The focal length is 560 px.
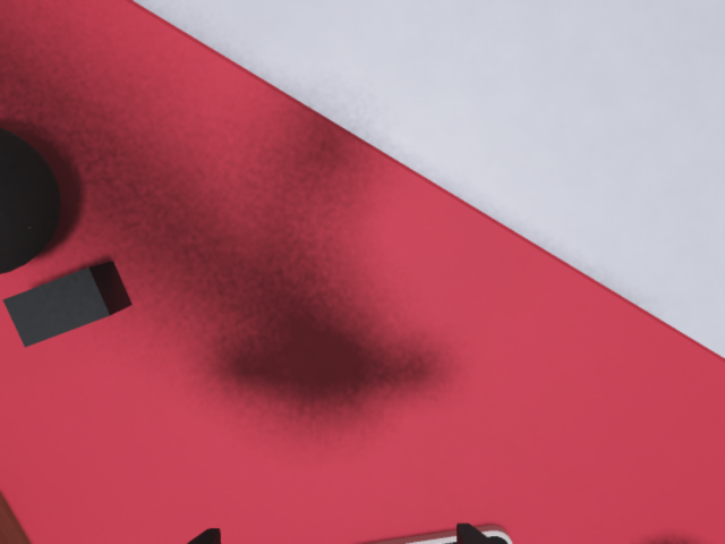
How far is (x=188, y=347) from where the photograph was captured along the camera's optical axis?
283 mm

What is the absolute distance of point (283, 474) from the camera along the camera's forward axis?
29.3 cm

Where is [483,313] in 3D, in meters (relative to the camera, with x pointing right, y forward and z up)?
(0.062, 0.285, -0.021)

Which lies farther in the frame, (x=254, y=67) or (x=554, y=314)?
(x=254, y=67)

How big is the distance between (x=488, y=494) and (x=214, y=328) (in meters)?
0.169

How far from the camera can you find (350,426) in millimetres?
291

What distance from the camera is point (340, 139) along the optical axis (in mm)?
273

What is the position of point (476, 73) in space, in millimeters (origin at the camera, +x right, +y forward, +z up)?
(180, 882, 314)

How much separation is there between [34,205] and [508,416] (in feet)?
0.798

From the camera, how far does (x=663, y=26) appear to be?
882 millimetres

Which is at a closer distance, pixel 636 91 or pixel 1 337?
pixel 1 337

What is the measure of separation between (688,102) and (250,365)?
2.961 feet

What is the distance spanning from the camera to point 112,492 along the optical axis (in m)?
0.291

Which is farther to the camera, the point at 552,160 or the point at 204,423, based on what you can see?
the point at 552,160

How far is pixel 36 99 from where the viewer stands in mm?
266

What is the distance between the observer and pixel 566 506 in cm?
30.0

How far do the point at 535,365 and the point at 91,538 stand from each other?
0.821ft
